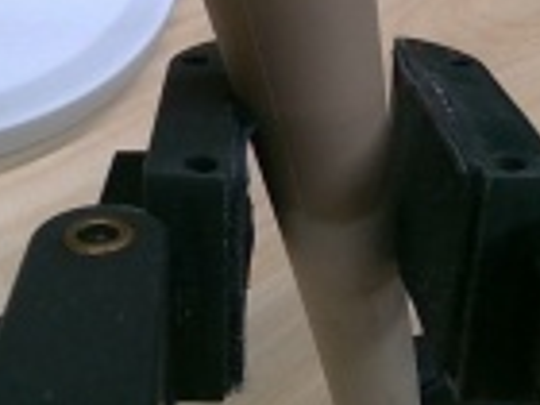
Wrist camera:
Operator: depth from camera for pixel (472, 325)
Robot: ~8.6cm
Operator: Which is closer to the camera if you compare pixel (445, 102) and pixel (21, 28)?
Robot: pixel (445, 102)
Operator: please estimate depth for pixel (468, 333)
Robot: ~8.7cm
